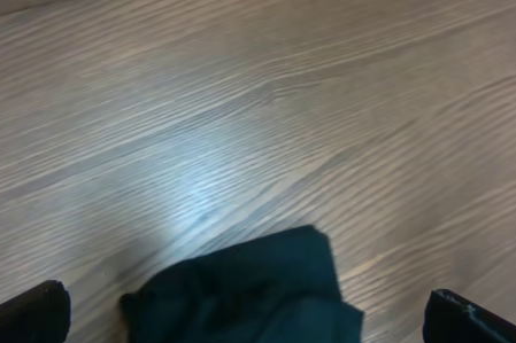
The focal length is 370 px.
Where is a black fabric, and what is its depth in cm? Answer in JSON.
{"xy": [241, 313], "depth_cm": 33.7}
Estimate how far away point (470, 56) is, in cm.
48.3
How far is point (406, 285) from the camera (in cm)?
40.8
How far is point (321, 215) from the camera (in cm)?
40.0
